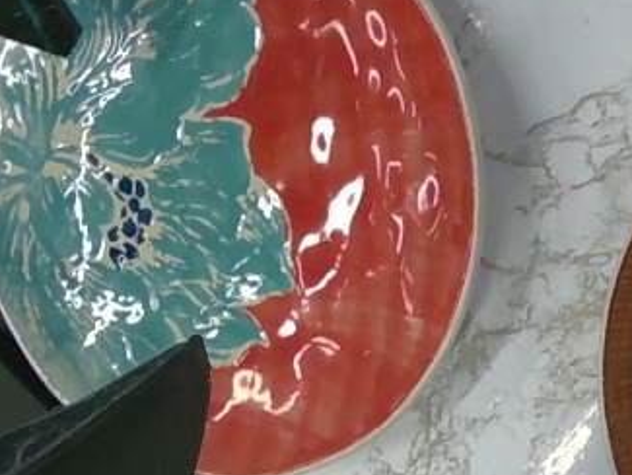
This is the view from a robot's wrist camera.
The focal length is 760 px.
point <90, 108> vs point <547, 281>, which is further away
[A] point <547, 281> [B] point <90, 108>
[B]
Compare the depth of point <380, 63> and point <226, 357>. Which is farther?
[A] point <380, 63> [B] point <226, 357>
[B]
Would you say point <526, 156> sits under 400 millimetres away from the camera?
[A] No [B] Yes
[B]
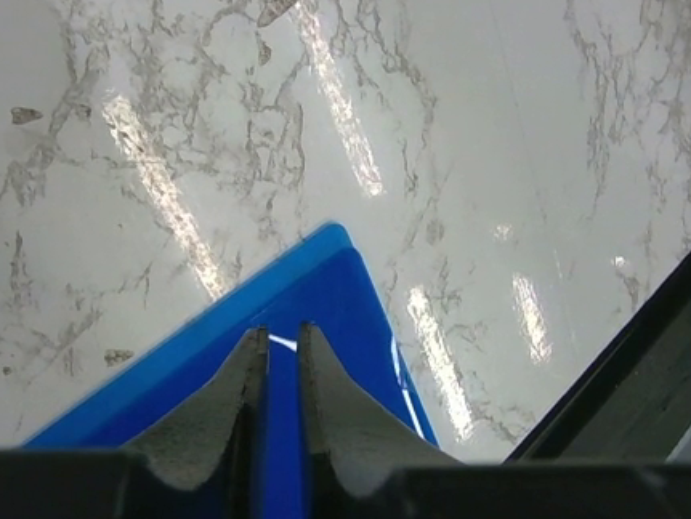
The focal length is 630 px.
point <31, 374> vs point <295, 313>, which is further away
[A] point <295, 313> [B] point <31, 374>
[A]
Compare the depth of point <311, 61> and point <560, 50>. Which is farther?
[A] point <560, 50> [B] point <311, 61>
[A]
Would you say point <210, 185> sits under 100 millimetres away from the camera?
[A] No [B] Yes
[A]
